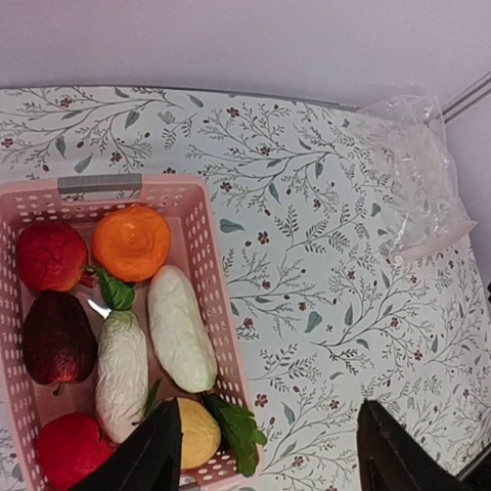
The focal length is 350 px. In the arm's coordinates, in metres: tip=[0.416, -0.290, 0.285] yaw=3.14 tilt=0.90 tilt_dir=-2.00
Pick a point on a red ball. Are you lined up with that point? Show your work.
Red ball: pixel (73, 449)
Going straight down, the gripper lands at: (148, 374)
Error right in the image ≈ -0.073 m
Error up in the image ≈ -0.067 m
Image right, in the arm's axes = (cos(yaw), sin(yaw)) = (cos(3.14), sin(3.14)) = (-1.000, 0.002)
Image up, in the arm's axes = (-sin(yaw), cos(yaw)) = (-0.002, -1.000)
Move = error right × image right + error up × image up = -0.073 × (-1.000, 0.002) + (-0.067) × (-0.002, -1.000) = (0.073, 0.067) m
Goal = tip + move = (0.416, -0.290) + (0.073, 0.067) = (0.489, -0.223) m
Length of the move = √(0.073² + 0.067²) = 0.099 m
Lined up (within 0.02 m)? 0.099 ≥ 0.02, so no
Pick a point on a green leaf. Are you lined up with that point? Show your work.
Green leaf: pixel (119, 296)
Going straight down, the gripper lands at: (148, 374)
Error right in the image ≈ -0.037 m
Error up in the image ≈ 0.074 m
Image right, in the arm's axes = (cos(yaw), sin(yaw)) = (cos(3.14), sin(3.14)) = (-1.000, 0.002)
Image up, in the arm's axes = (-sin(yaw), cos(yaw)) = (-0.002, -1.000)
Move = error right × image right + error up × image up = -0.037 × (-1.000, 0.002) + 0.074 × (-0.002, -1.000) = (0.037, -0.074) m
Goal = tip + move = (0.416, -0.290) + (0.037, -0.074) = (0.453, -0.364) m
Length of the move = √(0.037² + (-0.074)²) = 0.083 m
Lined up (within 0.02 m)? 0.083 ≥ 0.02, so no
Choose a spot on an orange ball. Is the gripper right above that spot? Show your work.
Orange ball: pixel (132, 235)
Going straight down, the gripper lands at: (148, 374)
Error right in the image ≈ -0.031 m
Error up in the image ≈ 0.130 m
Image right, in the arm's axes = (cos(yaw), sin(yaw)) = (cos(3.14), sin(3.14)) = (-1.000, 0.002)
Image up, in the arm's axes = (-sin(yaw), cos(yaw)) = (-0.002, -1.000)
Move = error right × image right + error up × image up = -0.031 × (-1.000, 0.002) + 0.130 × (-0.002, -1.000) = (0.031, -0.130) m
Goal = tip + move = (0.416, -0.290) + (0.031, -0.130) = (0.447, -0.420) m
Length of the move = √(0.031² + (-0.130)²) = 0.134 m
Lined up (within 0.02 m)? 0.134 ≥ 0.02, so no
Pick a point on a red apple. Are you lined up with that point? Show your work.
Red apple: pixel (52, 251)
Going straight down, the gripper lands at: (148, 374)
Error right in the image ≈ -0.103 m
Error up in the image ≈ 0.100 m
Image right, in the arm's axes = (cos(yaw), sin(yaw)) = (cos(3.14), sin(3.14)) = (-1.000, 0.002)
Image up, in the arm's axes = (-sin(yaw), cos(yaw)) = (-0.002, -1.000)
Move = error right × image right + error up × image up = -0.103 × (-1.000, 0.002) + 0.100 × (-0.002, -1.000) = (0.103, -0.100) m
Goal = tip + move = (0.416, -0.290) + (0.103, -0.100) = (0.519, -0.390) m
Length of the move = √(0.103² + (-0.100)²) = 0.144 m
Lined up (within 0.02 m)? 0.144 ≥ 0.02, so no
